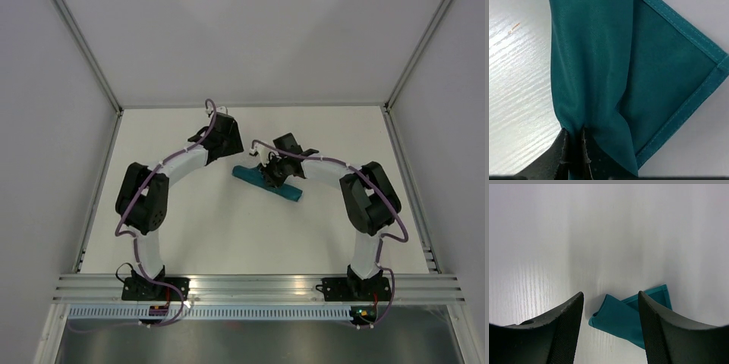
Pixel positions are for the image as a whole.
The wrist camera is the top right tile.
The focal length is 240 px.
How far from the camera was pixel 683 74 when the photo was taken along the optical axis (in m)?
0.162

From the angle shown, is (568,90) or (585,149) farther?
(568,90)

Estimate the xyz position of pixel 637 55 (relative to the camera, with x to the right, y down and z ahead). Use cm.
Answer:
(1.8, -2.3, 15.9)

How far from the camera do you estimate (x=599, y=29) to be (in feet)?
0.464

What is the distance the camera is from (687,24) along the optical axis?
15.8cm

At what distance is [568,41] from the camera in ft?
0.449

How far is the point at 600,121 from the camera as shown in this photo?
147 mm

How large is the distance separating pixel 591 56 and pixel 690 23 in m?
0.067

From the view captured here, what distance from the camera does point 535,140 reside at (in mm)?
167

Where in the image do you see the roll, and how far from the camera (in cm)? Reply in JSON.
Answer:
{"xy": [591, 47], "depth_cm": 14.2}

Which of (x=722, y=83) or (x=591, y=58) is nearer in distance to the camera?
(x=591, y=58)

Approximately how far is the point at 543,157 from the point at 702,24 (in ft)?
0.414

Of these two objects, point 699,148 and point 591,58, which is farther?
point 699,148

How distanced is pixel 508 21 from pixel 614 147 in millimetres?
109

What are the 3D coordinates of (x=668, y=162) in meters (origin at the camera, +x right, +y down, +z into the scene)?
(0.041, 0.051, 0.172)

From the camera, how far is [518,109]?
0.164 meters

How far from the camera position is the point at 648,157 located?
16.9cm

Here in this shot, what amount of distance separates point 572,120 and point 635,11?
0.260ft
